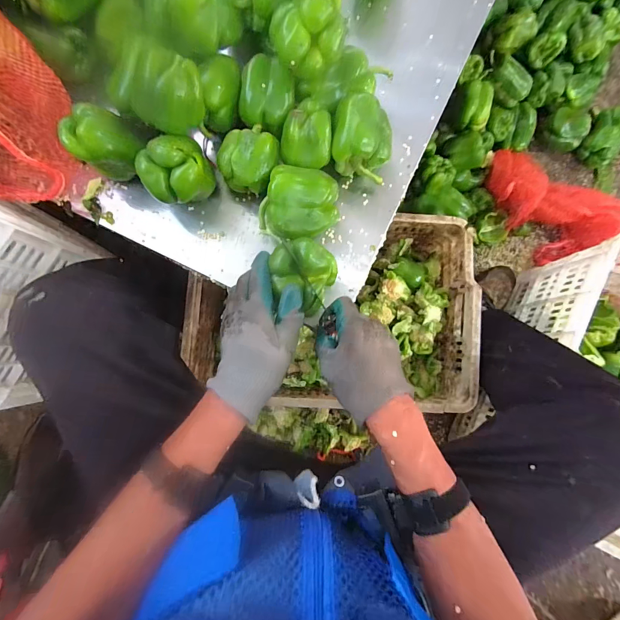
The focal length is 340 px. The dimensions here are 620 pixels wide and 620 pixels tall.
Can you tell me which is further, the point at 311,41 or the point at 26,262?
the point at 26,262

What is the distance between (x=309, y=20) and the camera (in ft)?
1.321

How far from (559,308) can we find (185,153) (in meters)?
0.714

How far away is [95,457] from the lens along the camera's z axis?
375mm

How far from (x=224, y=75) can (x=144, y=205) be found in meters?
0.211

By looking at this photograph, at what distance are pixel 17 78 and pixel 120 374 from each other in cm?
36.6

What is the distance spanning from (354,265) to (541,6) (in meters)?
0.928

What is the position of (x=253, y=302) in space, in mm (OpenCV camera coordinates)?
(-62, -9, 381)

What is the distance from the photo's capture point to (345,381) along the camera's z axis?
1.253ft

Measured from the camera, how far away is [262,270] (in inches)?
16.01

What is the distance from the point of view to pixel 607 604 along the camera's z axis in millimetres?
808

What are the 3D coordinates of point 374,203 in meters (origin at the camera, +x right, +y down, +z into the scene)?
(0.094, -0.157, 0.504)

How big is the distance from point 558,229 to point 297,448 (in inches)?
34.07

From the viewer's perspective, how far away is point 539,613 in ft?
2.622

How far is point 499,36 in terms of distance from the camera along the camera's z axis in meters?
0.826

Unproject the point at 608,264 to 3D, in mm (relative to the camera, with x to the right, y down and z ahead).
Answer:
(517, -79, 596)

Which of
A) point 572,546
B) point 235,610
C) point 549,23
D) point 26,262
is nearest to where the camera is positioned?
point 235,610

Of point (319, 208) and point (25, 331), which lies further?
point (319, 208)

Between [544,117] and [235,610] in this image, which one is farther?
[544,117]

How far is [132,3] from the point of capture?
1.610 ft

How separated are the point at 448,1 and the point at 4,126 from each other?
688mm

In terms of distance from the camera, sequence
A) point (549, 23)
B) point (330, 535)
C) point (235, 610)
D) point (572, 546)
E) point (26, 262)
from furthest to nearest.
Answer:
1. point (549, 23)
2. point (26, 262)
3. point (572, 546)
4. point (330, 535)
5. point (235, 610)

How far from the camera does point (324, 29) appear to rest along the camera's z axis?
1.338ft
